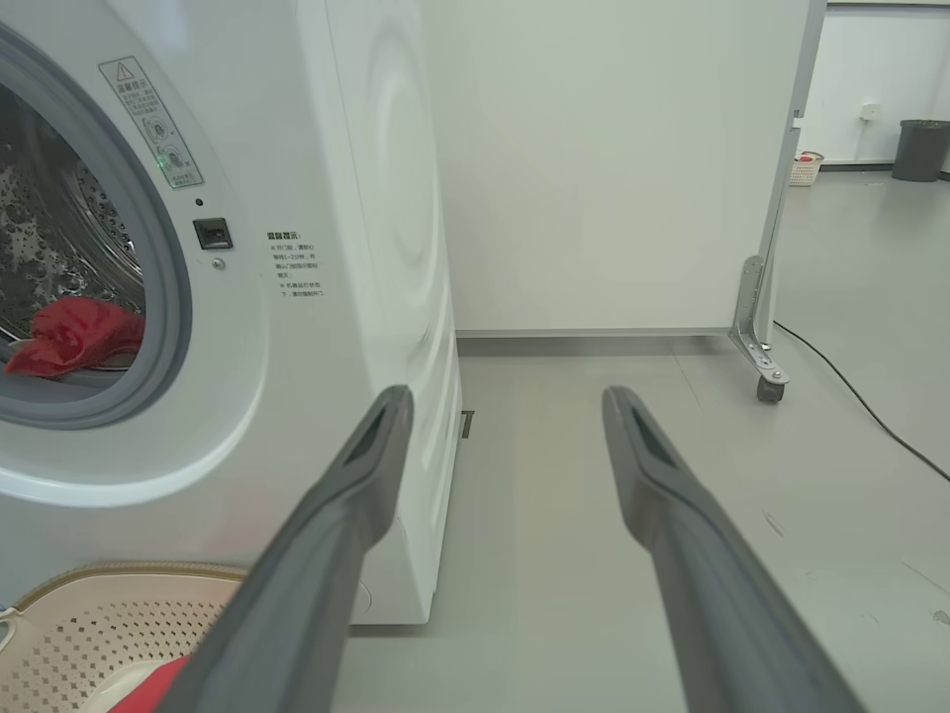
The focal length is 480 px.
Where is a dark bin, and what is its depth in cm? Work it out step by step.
Pixel: (926, 137)
Opposite edges: (898, 145), (946, 154)
Apparent size = sqrt((946 - 898)^2 + (154 - 145)^2) = 49 px
Real size: about 28.1 cm
Distance from the camera = focal length * real size / apparent size = 480 * 28.1 / 49 = 275.3 cm
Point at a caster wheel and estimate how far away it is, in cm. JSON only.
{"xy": [768, 389], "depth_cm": 86.6}
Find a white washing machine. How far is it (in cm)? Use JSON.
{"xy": [156, 156], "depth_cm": 29.6}
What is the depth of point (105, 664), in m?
0.495
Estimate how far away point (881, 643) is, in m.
0.501
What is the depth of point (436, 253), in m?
0.666
